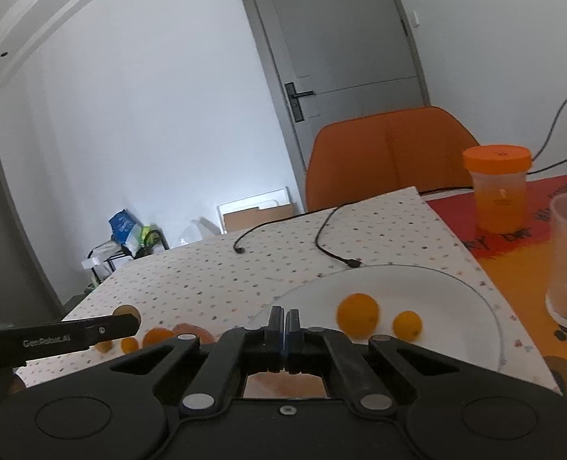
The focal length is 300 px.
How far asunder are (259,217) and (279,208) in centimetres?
13.4

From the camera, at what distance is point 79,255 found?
224.2 centimetres

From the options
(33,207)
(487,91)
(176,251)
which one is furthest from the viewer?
(33,207)

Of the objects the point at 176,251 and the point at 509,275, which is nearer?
the point at 509,275

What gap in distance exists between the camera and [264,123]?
68.03 inches

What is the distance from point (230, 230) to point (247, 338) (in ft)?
6.068

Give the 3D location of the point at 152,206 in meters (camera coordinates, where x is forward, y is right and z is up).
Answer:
(2.014, -0.927, 0.173)

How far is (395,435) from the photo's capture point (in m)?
0.044

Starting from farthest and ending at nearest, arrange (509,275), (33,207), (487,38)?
(33,207) > (487,38) > (509,275)

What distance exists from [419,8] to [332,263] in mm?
1566

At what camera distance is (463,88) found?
1.089m

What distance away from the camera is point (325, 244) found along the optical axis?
46.7cm

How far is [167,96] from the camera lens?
1.711 meters

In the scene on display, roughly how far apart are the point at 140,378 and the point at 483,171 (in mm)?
408

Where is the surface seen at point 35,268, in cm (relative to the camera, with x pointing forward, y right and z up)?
(210.5, -231.4, -32.9)

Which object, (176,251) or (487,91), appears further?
(487,91)

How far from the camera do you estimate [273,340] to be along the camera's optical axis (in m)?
0.097

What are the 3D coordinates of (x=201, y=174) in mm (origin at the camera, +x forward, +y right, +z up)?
(1891, -528, 359)

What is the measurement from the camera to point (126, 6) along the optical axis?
4.812 feet

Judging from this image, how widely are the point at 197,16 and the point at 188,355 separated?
2.040 m

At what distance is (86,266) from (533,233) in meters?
2.447

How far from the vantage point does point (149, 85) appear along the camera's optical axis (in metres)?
1.689

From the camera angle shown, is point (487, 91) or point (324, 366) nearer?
point (324, 366)
